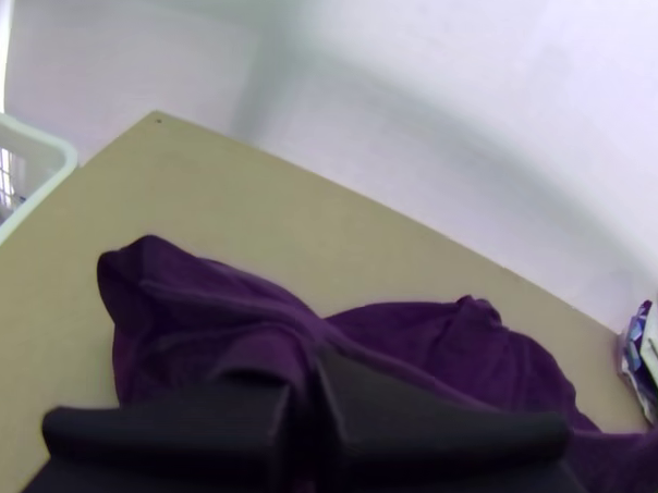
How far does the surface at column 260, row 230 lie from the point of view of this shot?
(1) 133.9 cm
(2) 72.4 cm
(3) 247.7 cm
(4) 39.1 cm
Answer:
4
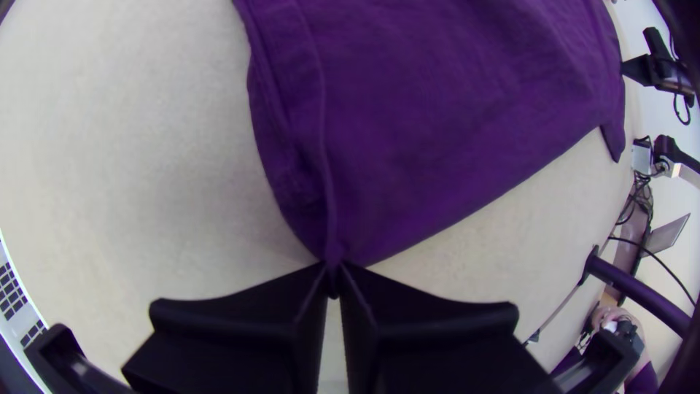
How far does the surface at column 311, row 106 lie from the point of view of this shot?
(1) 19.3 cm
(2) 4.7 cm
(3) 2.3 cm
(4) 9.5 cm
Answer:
4
